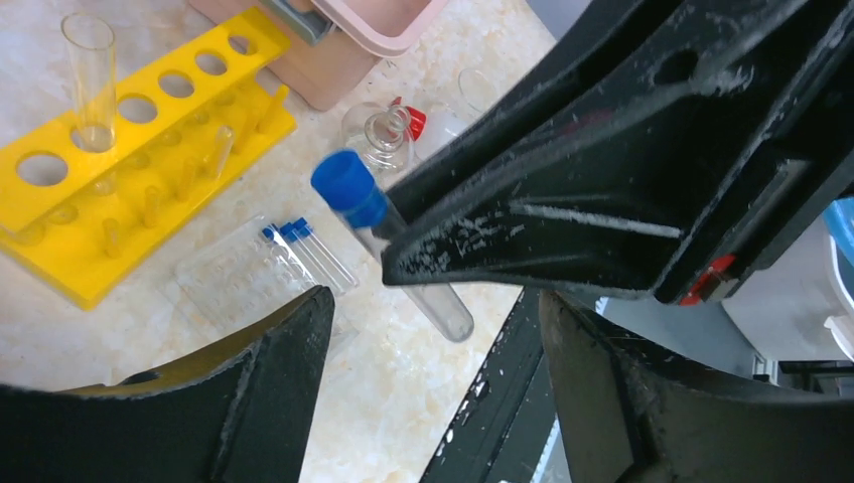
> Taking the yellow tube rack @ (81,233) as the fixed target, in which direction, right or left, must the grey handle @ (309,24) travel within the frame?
left
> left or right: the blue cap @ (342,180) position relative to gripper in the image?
left
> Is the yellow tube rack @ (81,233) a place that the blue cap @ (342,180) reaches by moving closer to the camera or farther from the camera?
farther
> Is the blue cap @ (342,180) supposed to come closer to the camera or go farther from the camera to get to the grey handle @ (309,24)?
farther
